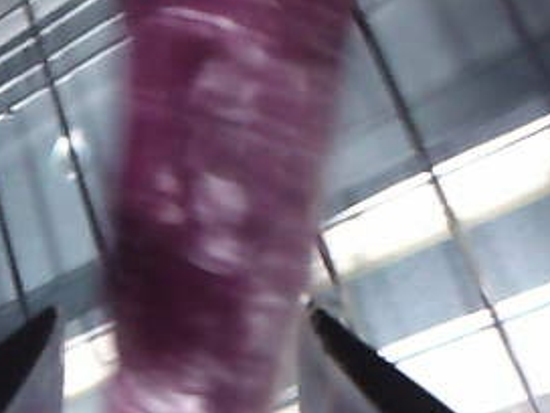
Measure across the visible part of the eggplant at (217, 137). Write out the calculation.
Actual size ≈ 3.2 cm
Opposite edges: (122, 133), (328, 143)
Size in pixels = √((328 − 122)² + (143 − 133)²) = 206 px
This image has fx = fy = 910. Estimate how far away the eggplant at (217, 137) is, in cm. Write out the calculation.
Depth = focal length × actual size / size in pixels = 910 × 3.2 / 206 = 14.1 cm
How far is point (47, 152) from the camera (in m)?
0.28
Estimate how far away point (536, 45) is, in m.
0.20
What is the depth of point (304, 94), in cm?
13.4
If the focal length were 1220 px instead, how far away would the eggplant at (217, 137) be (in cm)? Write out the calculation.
Depth = focal length × actual size / size in pixels = 1220 × 3.2 / 206 = 19.0 cm
